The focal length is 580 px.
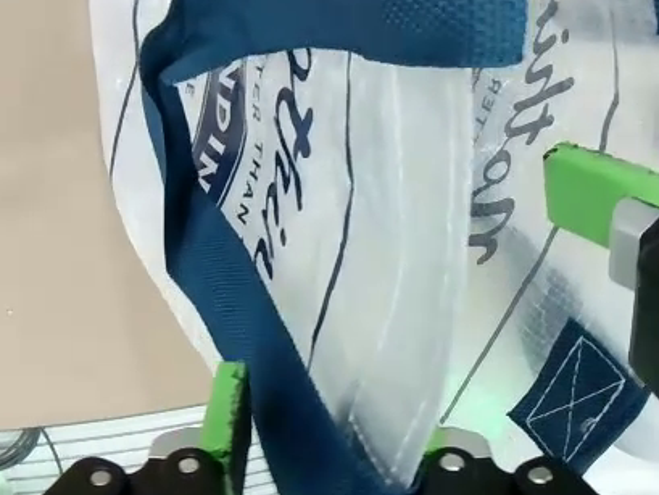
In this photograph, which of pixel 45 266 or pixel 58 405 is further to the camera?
pixel 58 405

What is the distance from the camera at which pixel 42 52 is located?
0.291m

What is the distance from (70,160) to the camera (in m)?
0.327

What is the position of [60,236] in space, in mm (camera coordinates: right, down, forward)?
(-172, -6, 348)

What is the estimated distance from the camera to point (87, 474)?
0.096 metres

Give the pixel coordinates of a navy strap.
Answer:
(281, 355)

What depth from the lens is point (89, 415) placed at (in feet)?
1.394

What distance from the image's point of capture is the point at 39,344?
1.242 feet

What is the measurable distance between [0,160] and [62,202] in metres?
0.048

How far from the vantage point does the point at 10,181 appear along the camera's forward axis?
31.8 cm

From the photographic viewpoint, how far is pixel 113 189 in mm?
346

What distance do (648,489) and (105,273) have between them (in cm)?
62.9

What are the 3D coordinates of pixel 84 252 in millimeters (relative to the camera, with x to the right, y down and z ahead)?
(-160, 4, 359)

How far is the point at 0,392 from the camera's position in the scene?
38.5 cm

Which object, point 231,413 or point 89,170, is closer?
point 231,413

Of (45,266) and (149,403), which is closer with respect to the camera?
(45,266)

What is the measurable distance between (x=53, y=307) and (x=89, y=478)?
0.310 m

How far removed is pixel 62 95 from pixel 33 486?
532 mm
